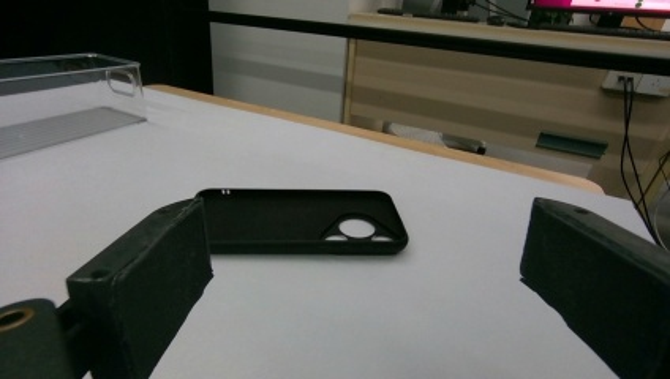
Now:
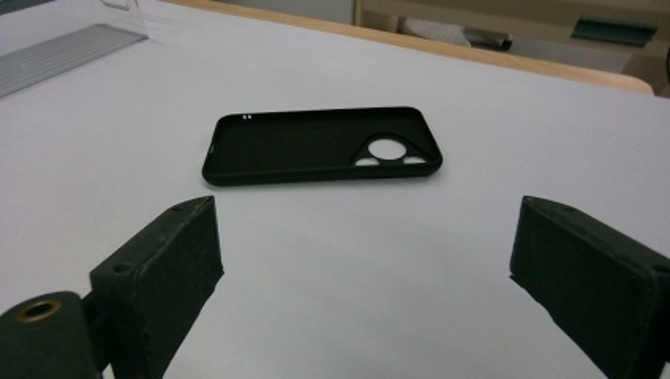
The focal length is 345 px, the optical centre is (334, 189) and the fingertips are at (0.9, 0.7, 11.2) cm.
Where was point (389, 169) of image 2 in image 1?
[357, 246]
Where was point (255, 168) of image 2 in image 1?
[225, 238]
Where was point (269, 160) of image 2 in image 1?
[241, 231]
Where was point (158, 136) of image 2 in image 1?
[136, 205]
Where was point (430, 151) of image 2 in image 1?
[397, 231]
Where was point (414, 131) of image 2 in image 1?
[383, 213]
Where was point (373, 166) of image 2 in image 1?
[342, 242]
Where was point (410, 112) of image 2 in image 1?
[380, 196]
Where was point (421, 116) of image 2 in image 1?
[390, 199]
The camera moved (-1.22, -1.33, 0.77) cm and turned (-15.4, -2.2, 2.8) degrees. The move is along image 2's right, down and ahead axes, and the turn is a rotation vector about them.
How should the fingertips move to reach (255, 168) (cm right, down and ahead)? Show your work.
Same point in image 1: (225, 238)
Lens distortion: small
Without the rotation = (225, 238) rotated by (15.4, 2.2, -2.8) degrees = (240, 150)
Parallax in y = 150 - 168 = -18 px
Pixels from centre = 150 - 189 = -39 px
Depth = (focal length · move down - pixels from centre · move ahead) / parallax = (345 · (-1.33) - (-39) · 0.77) / (-18) = (-458.85 - (-30.03)) / (-18) = -428.82 / (-18) = 23.8 cm
Right of the camera = (x - centre x) · depth / focal length = (255 - 334) · 23.8 / 345 = -5.4 cm
Down from the camera = (y - centre y) · depth / focal length = (168 - 189) · 23.8 / 345 = -1.4 cm
Offset = (right, down, depth) - fingertips = (-5.4, -1.4, 23.8) - (0.9, 0.7, 11.2) = (-6.3, -2.1, 12.6) cm
Would the fingertips close on that exact spot? no
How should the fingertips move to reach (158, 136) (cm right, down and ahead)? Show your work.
Same point in image 1: (136, 205)
Lens distortion: small
Without the rotation = (136, 205) rotated by (15.4, 2.2, -2.8) degrees = (148, 121)
Parallax in y = 121 - 136 = -15 px
Pixels from centre = 121 - 189 = -68 px
Depth = (focal length · move down - pixels from centre · move ahead) / parallax = (345 · (-1.33) - (-68) · 0.77) / (-15) = (-458.85 - (-52.36)) / (-15) = -406.49 / (-15) = 27.1 cm
Right of the camera = (x - centre x) · depth / focal length = (158 - 334) · 27.1 / 345 = -13.8 cm
Down from the camera = (y - centre y) · depth / focal length = (136 - 189) · 27.1 / 345 = -4.2 cm
Offset = (right, down, depth) - fingertips = (-13.8, -4.2, 27.1) - (0.9, 0.7, 11.2) = (-14.7, -4.9, 15.9) cm
Would the fingertips close on that exact spot? no
